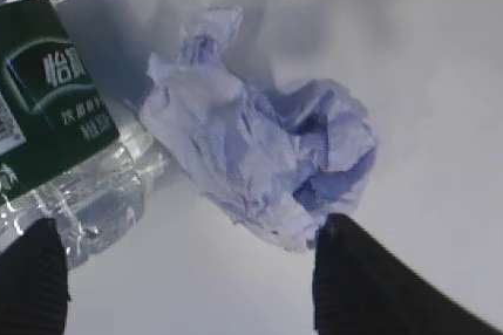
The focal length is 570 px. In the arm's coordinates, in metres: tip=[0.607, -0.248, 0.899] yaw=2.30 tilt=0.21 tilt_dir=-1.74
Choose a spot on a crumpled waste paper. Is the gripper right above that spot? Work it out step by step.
Crumpled waste paper: at (265, 147)
Where the gripper would land: (202, 164)
Gap right in the image ~ 0.017 m
Gap up in the image ~ 0.005 m
Image right, in the arm's axes = (cos(yaw), sin(yaw)) = (cos(2.30), sin(2.30)) = (-0.666, 0.746)
Image up, in the arm's axes = (-sin(yaw), cos(yaw)) = (-0.746, -0.666)
Move = gap right * image right + gap up * image up = 0.017 * (-0.666, 0.746) + 0.005 * (-0.746, -0.666) = (-0.015, 0.009) m
New position = tip + move = (0.607, -0.248) + (-0.015, 0.009) = (0.592, -0.239) m
Distance to move = sqrt((-0.015)**2 + 0.009**2) = 0.017 m
Lined up (within 0.02 m)? 0.017 < 0.02, so yes
